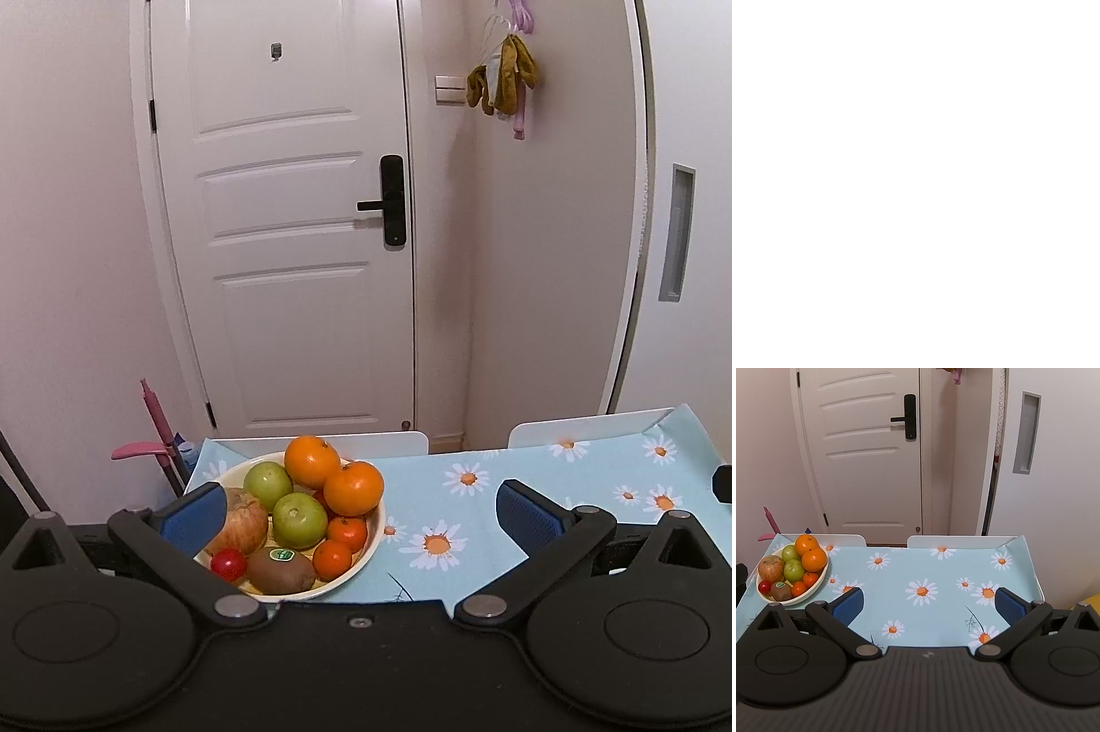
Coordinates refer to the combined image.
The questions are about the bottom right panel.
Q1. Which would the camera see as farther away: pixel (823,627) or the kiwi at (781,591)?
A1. the kiwi at (781,591)

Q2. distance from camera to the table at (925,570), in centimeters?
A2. around 45.3 centimeters

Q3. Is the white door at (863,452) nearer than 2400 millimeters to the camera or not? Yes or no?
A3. yes

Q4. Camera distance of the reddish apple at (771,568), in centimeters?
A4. around 37.6 centimeters

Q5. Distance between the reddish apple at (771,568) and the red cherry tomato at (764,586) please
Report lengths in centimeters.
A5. around 4.4 centimeters

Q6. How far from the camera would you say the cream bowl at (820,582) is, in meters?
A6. around 0.394 meters

